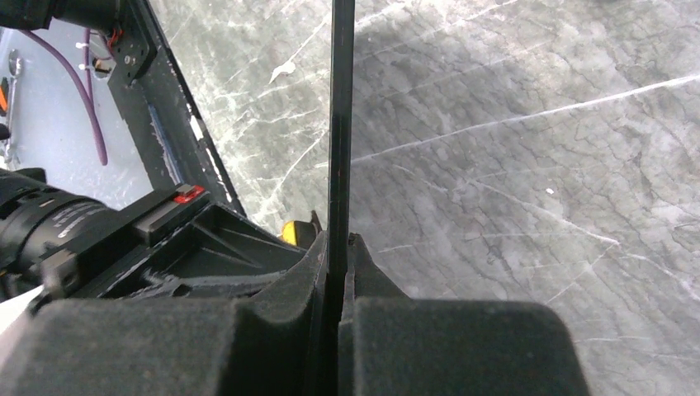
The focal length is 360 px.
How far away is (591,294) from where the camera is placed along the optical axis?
21.5 cm

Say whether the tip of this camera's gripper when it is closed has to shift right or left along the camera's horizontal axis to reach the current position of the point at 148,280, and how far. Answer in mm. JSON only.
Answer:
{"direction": "left", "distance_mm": 94}

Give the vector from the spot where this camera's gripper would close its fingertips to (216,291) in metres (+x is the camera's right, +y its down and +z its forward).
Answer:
(-0.066, 0.030, 0.034)

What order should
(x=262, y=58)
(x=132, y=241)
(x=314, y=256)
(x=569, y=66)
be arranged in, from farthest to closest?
(x=262, y=58), (x=569, y=66), (x=132, y=241), (x=314, y=256)

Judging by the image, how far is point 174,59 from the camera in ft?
1.377

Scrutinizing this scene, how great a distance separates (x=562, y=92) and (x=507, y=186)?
6.5 cm

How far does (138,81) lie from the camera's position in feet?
1.492

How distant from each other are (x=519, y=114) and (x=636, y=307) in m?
0.132

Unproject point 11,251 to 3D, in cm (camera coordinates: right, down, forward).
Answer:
(-17.0, 2.7, 17.4)

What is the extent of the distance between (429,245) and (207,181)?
0.262m

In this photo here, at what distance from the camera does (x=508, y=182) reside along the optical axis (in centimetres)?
23.5

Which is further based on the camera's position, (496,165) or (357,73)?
(357,73)

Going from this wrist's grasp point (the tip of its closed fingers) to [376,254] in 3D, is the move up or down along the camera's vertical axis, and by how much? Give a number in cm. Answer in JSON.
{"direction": "down", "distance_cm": 2.9}

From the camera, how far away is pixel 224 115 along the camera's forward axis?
37.7 cm

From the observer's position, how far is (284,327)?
0.044 meters

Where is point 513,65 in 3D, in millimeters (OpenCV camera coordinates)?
(101, -84, 229)

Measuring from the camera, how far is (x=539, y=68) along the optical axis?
0.221m

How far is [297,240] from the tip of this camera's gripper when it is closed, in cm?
8.2

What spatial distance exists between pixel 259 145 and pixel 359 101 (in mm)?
119

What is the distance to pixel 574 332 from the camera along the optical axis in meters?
0.222

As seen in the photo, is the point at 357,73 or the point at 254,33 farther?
the point at 254,33

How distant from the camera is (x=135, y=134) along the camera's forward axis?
46.4cm

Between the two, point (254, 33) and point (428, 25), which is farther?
point (254, 33)

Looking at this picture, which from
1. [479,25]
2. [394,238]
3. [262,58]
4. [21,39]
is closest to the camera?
[479,25]

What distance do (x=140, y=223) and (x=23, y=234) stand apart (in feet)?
0.179

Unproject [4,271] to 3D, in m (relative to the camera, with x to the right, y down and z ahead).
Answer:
(-0.176, 0.038, 0.177)

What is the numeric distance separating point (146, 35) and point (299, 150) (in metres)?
0.273
